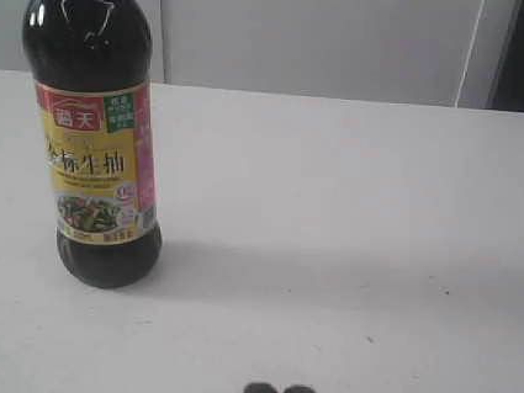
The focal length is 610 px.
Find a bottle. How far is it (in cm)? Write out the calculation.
Position in the image: (93, 148)
Edges: (46, 146), (152, 140)
Apparent size = sqrt((152 - 46)**2 + (146 - 140)**2) = 106 px
Real size ~ 5.8 cm
Depth = focal length * real size / apparent size = 610 * 5.8 / 106 = 33.4 cm
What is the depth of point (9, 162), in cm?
53.3
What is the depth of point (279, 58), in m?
0.931
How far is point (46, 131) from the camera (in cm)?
33.7
